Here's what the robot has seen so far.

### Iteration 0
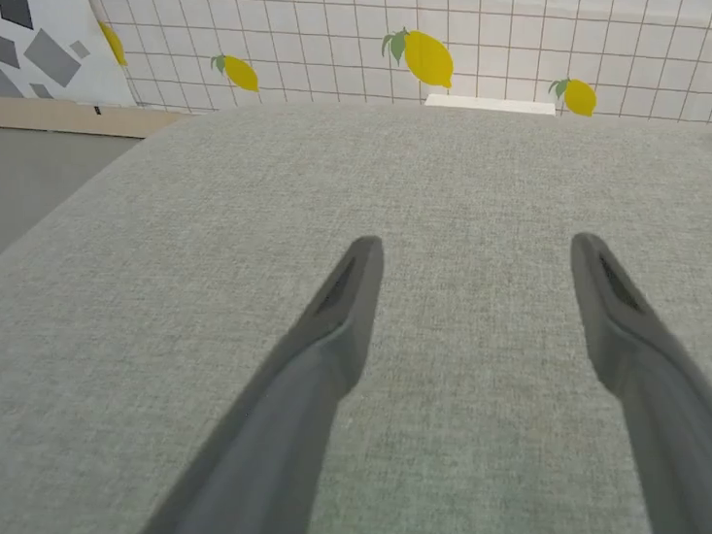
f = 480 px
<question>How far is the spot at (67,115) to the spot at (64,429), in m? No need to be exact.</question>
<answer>1.11 m</answer>
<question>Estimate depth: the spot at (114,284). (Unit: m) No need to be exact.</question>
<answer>0.22 m</answer>
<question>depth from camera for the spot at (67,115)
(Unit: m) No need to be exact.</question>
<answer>1.09 m</answer>

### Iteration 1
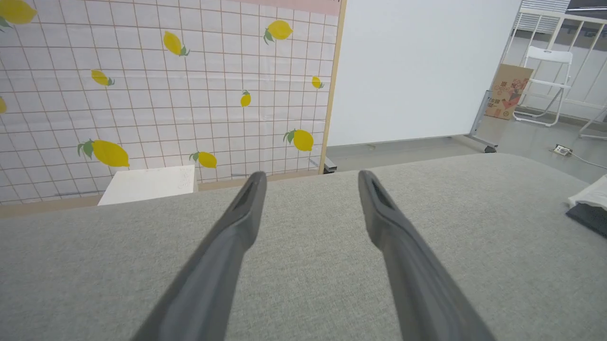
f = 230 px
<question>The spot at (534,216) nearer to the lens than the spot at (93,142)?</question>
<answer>Yes</answer>

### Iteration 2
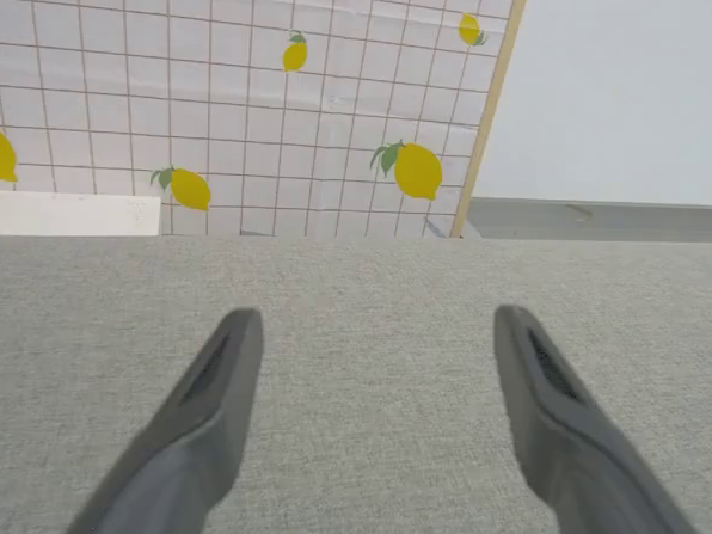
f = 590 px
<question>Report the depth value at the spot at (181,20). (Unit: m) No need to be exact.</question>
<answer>0.72 m</answer>
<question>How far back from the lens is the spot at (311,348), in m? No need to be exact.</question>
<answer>0.27 m</answer>
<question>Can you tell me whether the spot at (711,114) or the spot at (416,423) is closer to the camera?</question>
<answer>The spot at (416,423)</answer>
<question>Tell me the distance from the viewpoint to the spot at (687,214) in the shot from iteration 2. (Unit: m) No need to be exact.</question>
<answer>1.39 m</answer>
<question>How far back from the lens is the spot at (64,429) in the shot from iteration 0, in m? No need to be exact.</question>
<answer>0.17 m</answer>
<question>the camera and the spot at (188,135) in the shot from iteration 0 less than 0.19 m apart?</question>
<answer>No</answer>
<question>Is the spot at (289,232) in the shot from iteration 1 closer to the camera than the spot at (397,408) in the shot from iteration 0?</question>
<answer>No</answer>
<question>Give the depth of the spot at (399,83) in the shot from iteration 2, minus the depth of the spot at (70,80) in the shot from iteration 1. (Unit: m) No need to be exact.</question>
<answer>0.28 m</answer>
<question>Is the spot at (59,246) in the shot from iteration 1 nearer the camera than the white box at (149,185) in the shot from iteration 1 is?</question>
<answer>Yes</answer>
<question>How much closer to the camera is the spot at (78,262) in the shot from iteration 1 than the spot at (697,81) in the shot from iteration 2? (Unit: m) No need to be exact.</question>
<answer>0.96 m</answer>
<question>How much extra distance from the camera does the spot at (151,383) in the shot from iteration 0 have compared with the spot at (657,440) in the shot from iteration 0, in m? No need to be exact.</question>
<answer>0.11 m</answer>
